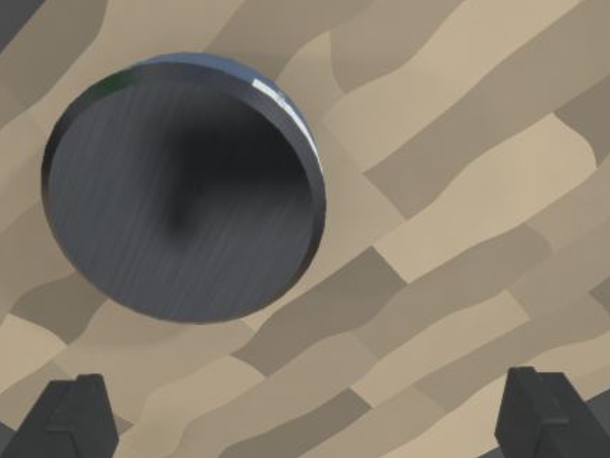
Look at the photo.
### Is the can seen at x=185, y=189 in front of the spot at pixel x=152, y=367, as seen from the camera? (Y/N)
Y

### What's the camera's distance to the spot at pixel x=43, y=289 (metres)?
Approximately 0.189 m.

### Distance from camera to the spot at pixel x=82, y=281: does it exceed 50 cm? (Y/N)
N

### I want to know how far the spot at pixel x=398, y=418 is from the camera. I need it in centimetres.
22.8 cm.

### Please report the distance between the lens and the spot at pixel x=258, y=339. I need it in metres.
Roughly 0.204 m from the viewpoint.

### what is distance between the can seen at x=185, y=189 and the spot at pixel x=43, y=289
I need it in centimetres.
My estimate is 9.6 cm.

